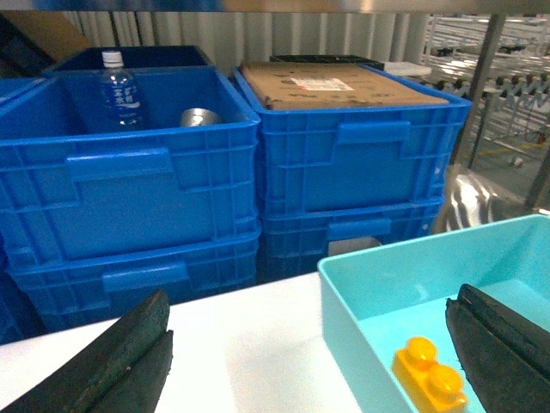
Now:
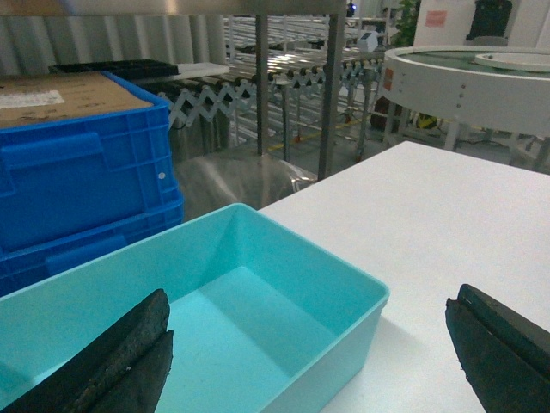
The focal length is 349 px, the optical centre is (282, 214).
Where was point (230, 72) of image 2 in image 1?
[431, 74]
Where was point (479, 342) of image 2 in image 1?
on the gripper
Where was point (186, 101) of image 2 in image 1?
hidden
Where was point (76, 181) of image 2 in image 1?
[373, 163]
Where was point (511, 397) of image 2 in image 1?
on the gripper
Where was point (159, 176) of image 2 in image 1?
[435, 171]
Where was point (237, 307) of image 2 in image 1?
hidden
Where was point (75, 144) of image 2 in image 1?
[391, 129]
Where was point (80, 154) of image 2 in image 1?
[390, 139]
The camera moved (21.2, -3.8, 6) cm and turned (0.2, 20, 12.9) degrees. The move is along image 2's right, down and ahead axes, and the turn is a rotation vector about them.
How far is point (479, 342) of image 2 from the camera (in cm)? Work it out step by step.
In image 1: it moves with the camera, so can't triangulate
Depth by eye: about 9.0 cm
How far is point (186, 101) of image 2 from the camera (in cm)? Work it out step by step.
In image 1: hidden, so can't triangulate
Depth by eye: about 154.1 cm
